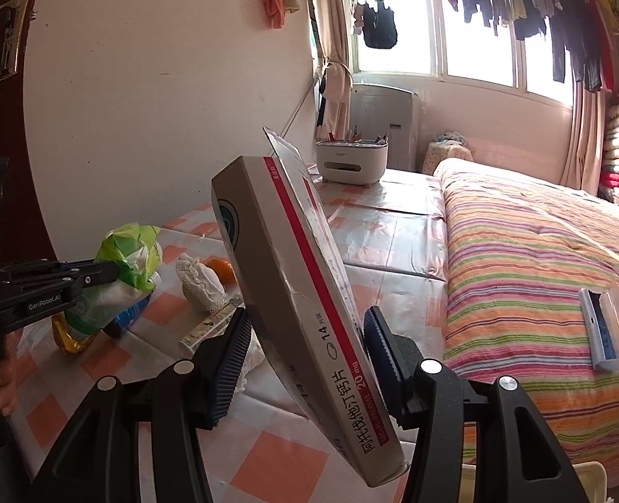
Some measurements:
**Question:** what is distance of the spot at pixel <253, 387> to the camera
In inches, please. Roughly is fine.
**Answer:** Its depth is about 9in.

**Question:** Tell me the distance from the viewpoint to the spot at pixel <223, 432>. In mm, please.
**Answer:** The depth is 179mm.

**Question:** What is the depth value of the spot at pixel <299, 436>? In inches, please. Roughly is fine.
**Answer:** Its depth is about 7in.

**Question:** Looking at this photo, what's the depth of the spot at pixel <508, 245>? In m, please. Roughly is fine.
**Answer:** Around 0.42m.

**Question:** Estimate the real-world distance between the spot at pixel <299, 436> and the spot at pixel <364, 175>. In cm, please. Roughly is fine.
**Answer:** Just about 67cm.

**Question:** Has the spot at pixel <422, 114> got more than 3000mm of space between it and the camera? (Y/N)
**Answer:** N.

